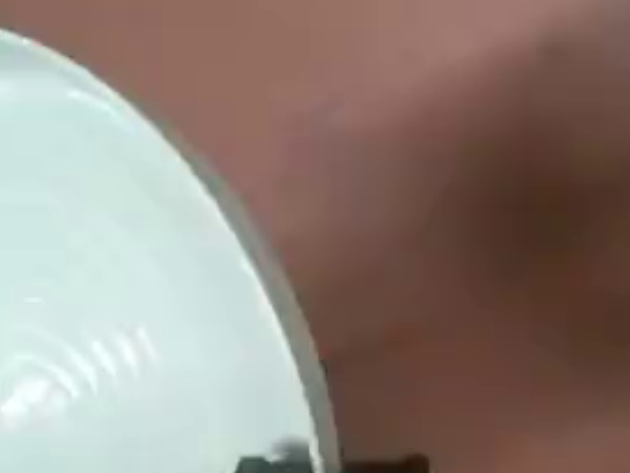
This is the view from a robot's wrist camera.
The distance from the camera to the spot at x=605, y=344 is 0.484 metres.
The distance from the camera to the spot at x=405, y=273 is 0.529 metres.
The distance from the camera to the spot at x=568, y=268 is 0.484 metres.
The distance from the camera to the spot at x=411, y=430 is 0.550 metres.
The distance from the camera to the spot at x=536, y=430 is 0.514 metres.
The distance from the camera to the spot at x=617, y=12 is 0.444 metres.
